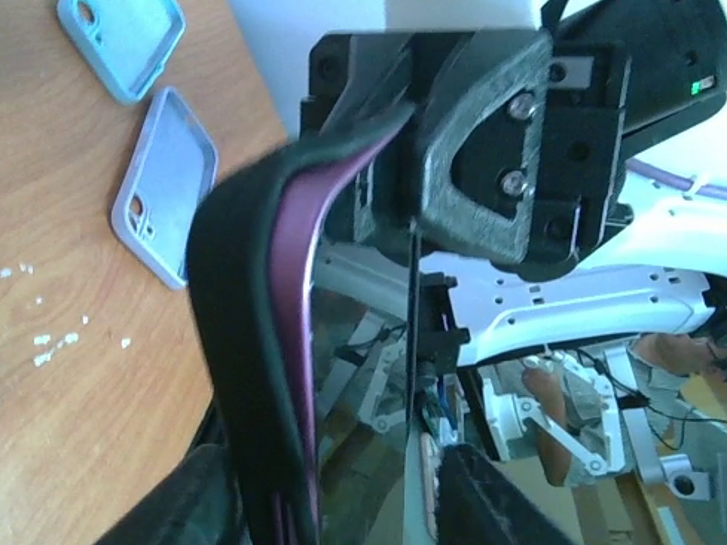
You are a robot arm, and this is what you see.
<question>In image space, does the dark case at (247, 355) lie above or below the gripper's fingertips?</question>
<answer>above</answer>
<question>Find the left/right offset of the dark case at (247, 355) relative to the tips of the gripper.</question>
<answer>left 1.1 cm</answer>
